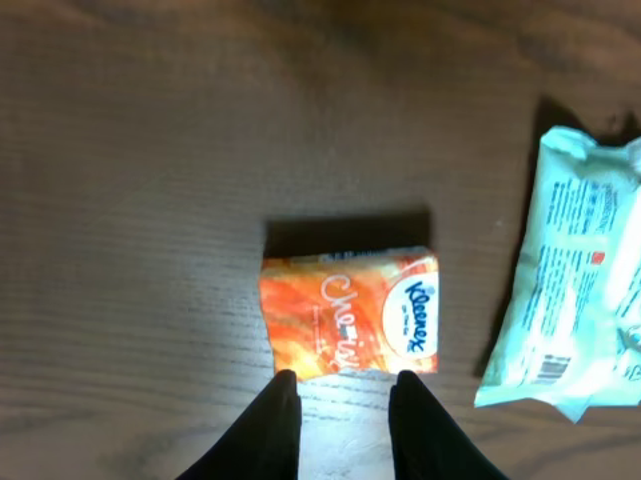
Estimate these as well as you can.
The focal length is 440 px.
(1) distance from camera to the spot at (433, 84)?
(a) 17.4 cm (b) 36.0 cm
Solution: a
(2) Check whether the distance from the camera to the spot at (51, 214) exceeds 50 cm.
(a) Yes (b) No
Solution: b
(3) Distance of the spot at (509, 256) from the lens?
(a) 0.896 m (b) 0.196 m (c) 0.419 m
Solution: b
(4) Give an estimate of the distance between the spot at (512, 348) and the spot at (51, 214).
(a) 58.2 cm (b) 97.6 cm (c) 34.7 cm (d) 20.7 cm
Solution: d
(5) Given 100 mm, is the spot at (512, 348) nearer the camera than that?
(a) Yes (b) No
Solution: b
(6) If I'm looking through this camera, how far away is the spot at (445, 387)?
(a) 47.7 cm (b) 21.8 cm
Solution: b
